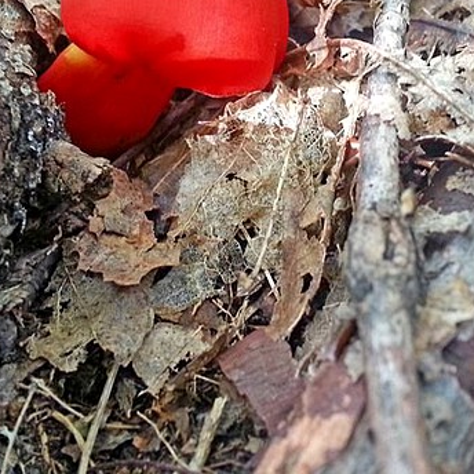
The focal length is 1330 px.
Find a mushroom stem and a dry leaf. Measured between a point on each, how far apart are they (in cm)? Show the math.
Mushroom stem: at (105, 101), depth ≈ 19.4 cm
Dry leaf: at (94, 323), depth ≈ 16.9 cm
Difference across the image ≈ 2.9 cm
Depth difference = 19.4 − 16.9 = 2.5 cm
Total distance = √(difference across the image² + depth difference²) = √(2.9² + 2.5²) = 3.8 cm
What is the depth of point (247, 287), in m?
0.170
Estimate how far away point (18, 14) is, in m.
0.194
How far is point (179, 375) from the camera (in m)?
0.164
